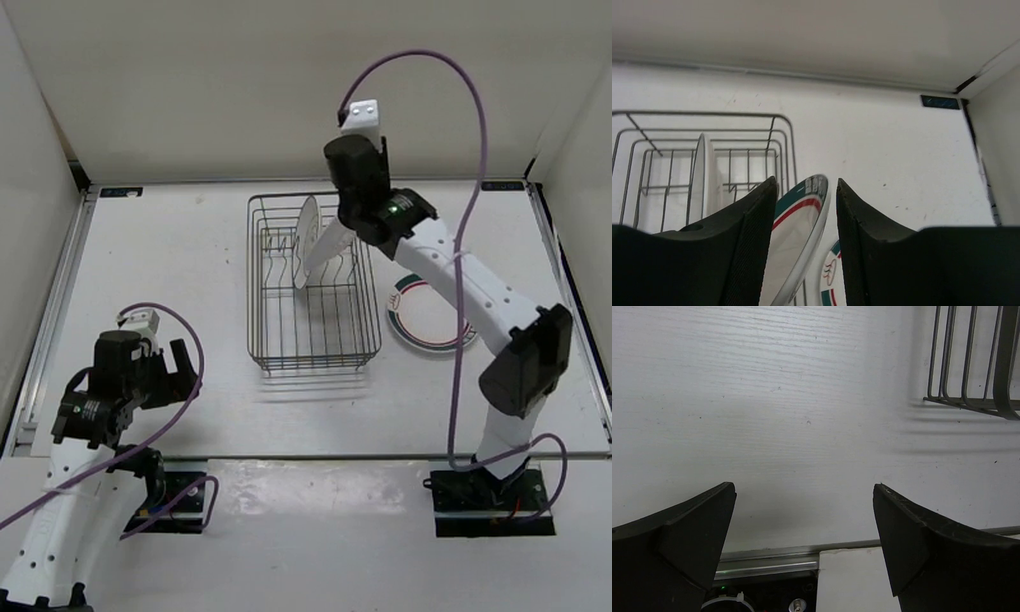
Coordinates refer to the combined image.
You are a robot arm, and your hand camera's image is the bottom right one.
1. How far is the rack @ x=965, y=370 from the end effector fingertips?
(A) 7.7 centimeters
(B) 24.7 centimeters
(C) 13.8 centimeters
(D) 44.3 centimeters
B
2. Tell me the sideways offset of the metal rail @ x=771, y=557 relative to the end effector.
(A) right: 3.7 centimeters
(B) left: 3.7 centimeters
B
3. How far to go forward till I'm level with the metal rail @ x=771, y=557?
0.6 centimeters.
